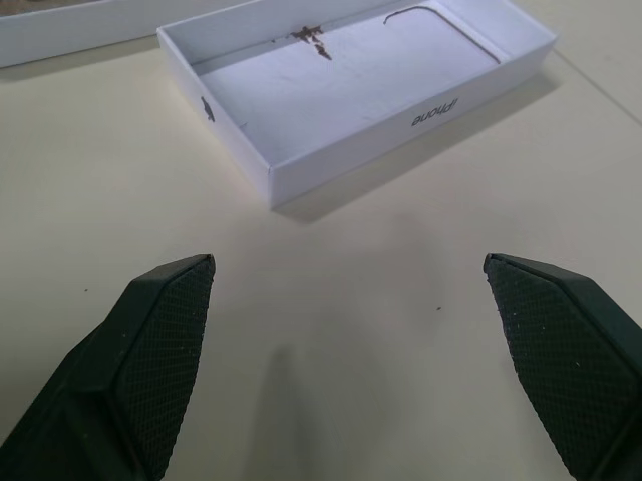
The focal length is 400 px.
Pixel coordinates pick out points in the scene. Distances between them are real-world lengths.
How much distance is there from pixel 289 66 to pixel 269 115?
3.9 centimetres

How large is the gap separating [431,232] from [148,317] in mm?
127

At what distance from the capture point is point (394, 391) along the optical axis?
12.5 cm

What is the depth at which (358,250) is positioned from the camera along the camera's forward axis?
0.16 m

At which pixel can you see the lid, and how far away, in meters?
(402, 139), 0.188 meters

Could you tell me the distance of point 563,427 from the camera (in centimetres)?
7.1

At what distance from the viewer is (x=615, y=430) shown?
0.06m

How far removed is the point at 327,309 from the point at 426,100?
0.340 ft

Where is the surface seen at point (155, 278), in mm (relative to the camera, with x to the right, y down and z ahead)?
(-31, 7, 76)

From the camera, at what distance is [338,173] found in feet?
0.57

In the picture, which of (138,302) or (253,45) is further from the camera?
(253,45)

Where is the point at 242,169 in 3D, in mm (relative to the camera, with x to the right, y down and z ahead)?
(-32, -30, 171)

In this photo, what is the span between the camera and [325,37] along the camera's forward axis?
22.5 centimetres

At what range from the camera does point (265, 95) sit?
19.6 cm

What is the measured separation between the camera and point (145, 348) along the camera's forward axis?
6.4cm

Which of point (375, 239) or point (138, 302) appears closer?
point (138, 302)

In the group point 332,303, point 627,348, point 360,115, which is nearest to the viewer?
point 627,348

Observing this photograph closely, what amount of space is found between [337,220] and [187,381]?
0.321ft
